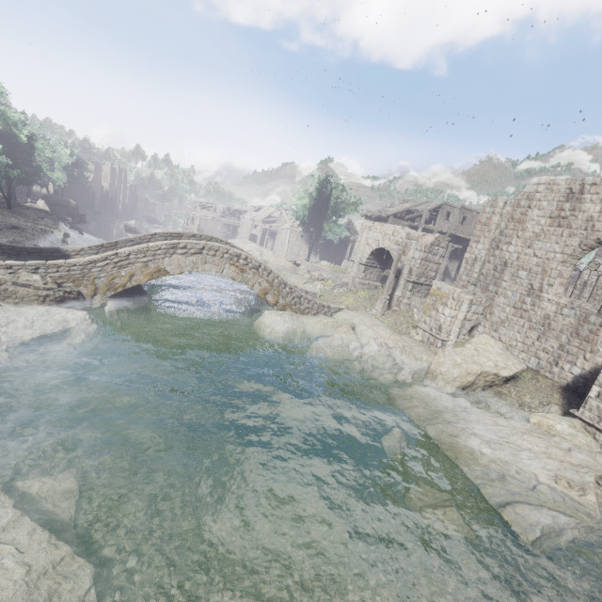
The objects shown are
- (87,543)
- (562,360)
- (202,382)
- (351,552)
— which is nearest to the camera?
(87,543)

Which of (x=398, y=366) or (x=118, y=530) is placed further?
(x=398, y=366)

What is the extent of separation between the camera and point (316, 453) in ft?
32.2

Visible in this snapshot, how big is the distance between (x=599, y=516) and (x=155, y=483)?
38.4 ft

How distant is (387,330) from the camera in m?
19.6

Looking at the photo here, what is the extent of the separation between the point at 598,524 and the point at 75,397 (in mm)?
15699

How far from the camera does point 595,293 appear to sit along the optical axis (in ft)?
69.8

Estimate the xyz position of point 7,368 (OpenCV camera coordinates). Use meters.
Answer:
(-9.66, 2.22, 9.92)

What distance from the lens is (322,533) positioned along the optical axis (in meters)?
7.33

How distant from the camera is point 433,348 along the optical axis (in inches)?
708

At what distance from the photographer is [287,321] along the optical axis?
60.8 feet

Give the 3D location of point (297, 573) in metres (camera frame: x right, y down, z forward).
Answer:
(-0.07, 5.80, 6.41)

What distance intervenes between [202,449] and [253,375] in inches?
195

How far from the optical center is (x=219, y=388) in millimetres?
12461

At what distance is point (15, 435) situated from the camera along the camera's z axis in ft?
25.8

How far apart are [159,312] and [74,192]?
2655 inches

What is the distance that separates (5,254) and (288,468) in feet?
58.8

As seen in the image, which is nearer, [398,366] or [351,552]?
[351,552]

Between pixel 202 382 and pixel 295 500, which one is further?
pixel 202 382

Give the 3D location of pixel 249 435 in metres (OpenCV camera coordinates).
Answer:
(-1.74, 4.54, 10.19)

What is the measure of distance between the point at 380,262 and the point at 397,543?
23.4 m

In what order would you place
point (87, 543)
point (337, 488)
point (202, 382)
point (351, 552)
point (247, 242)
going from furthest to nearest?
point (247, 242) > point (202, 382) > point (337, 488) > point (351, 552) > point (87, 543)

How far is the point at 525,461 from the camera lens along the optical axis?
30.6 feet
